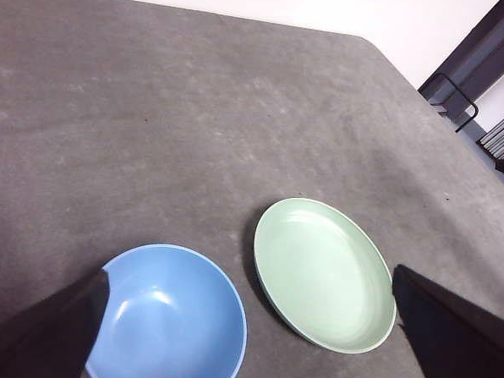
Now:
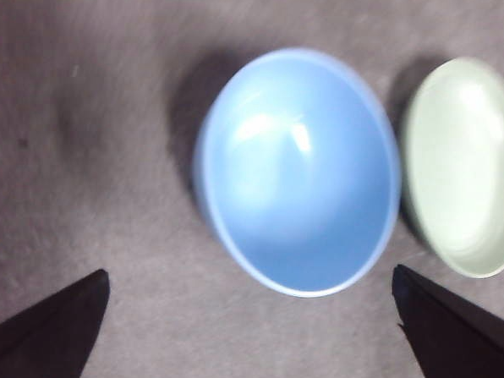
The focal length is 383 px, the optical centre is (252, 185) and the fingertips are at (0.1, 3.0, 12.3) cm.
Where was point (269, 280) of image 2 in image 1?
out of view
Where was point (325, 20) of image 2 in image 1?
[175, 213]
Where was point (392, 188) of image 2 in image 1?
[243, 312]
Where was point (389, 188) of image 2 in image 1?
[241, 313]
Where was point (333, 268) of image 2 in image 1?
out of view
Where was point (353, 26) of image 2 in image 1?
[198, 209]
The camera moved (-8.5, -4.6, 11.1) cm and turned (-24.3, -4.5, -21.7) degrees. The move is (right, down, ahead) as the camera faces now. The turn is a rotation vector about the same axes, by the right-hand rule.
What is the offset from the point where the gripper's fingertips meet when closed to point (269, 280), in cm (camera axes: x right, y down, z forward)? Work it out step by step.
In image 1: out of view, so can't triangulate
Depth: about 20.2 cm
Right of the camera = (x - centre x) * depth / focal length = (269 - 252) * 20.2 / 383 = 0.9 cm
Down from the camera = (y - centre y) * depth / focal length = (280 - 185) * 20.2 / 383 = 5.0 cm
Offset = (right, down, depth) - fingertips = (0.9, 5.0, 20.2) - (0.1, 3.0, 12.3) = (0.8, 2.0, 7.9) cm
Would closing now pinch that exact spot? no
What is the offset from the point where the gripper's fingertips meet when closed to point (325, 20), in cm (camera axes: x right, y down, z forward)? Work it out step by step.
In image 1: (175, 213)
Lens distortion: small
Corrected for the turn = (175, 213) rotated by (24.3, 4.5, 21.7) degrees = (228, 22)
Shift in x = 228 - 325 = -97 px
Pixels from centre = 228 - 252 = -24 px
Depth = (focal length * move right - pixels from centre * move ahead) / shift = (383 * (-8.5) - (-24) * 11.1) / (-97) = (-3255.5 - (-266.4)) / (-97) = -2989.1 / (-97) = 30.8 cm
Right of the camera = (x - centre x) * depth / focal length = (325 - 252) * 30.8 / 383 = 5.9 cm
Down from the camera = (y - centre y) * depth / focal length = (20 - 185) * 30.8 / 383 = -13.3 cm
Offset = (right, down, depth) - fingertips = (5.9, -13.3, 30.8) - (0.1, 3.0, 12.3) = (5.8, -16.3, 18.5) cm
Would closing now pinch that exact spot? no
